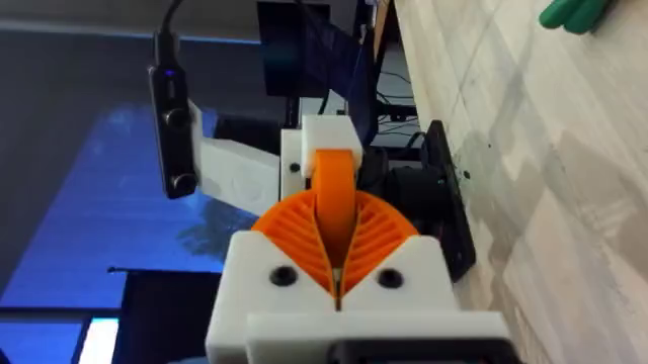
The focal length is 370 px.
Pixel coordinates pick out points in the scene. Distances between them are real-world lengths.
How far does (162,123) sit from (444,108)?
0.336 metres

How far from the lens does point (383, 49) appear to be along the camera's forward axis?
123.3 cm

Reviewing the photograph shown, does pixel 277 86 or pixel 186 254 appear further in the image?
pixel 186 254

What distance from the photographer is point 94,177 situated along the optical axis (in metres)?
2.479

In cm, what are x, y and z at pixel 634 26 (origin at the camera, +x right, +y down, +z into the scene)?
(16.9, -8.3, 20.5)

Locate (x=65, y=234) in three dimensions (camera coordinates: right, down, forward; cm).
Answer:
(-163.6, 35.8, 229.6)

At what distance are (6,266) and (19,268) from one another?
0.074 metres

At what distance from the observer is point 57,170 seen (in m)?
2.460

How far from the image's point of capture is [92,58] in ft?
9.532

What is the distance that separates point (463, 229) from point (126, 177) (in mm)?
2608

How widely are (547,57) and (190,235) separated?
7.947 feet

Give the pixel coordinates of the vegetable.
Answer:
(577, 12)

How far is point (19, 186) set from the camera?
237.8 centimetres

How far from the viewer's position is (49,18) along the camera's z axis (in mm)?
2910

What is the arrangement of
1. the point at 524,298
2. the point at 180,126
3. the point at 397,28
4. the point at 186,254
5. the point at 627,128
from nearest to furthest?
the point at 627,128 < the point at 524,298 < the point at 180,126 < the point at 397,28 < the point at 186,254

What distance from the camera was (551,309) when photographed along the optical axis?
25.9cm

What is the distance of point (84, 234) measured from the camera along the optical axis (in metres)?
2.312

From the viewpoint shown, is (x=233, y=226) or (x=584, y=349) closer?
(x=584, y=349)
